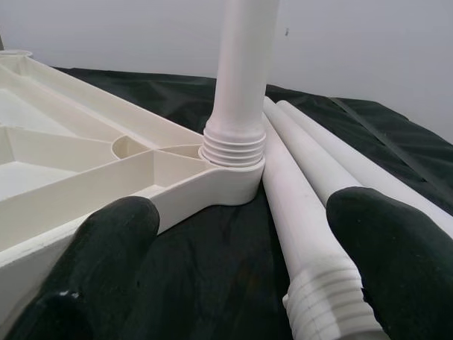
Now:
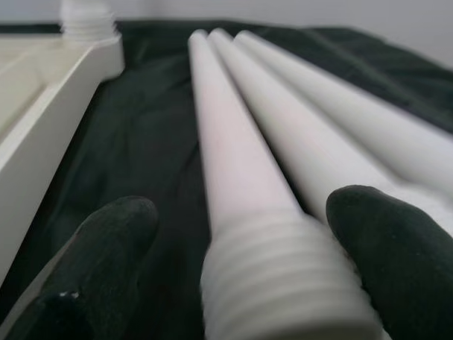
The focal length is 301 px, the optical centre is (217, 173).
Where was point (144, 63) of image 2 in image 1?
[191, 117]
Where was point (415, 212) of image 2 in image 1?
on the gripper
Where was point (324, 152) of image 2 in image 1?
hidden
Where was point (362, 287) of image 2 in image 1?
on the gripper
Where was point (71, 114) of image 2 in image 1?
hidden
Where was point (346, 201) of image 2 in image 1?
on the gripper
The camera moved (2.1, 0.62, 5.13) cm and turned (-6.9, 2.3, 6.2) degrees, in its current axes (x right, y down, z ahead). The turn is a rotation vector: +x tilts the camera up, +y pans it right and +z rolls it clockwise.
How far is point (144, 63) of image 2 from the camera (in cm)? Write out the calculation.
In image 1: (191, 117)
Lens distortion: small
Corrected for the turn = (191, 117) rotated by (6.9, -2.3, -6.2) degrees = (170, 82)
Parallax in x = 170 - 144 = 26 px
Pixels from centre = 170 - 217 = -47 px
Depth = (focal length × move right - pixels from centre × move ahead) / parallax = (301 × 2.1 - (-47) × 5.13) / 26 = (632.1 - (-241.11)) / 26 = 873.21 / 26 = 33.6 cm
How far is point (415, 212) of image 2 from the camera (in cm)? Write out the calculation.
In image 1: it moves with the camera, so can't triangulate
Depth by eye ≈ 7.2 cm
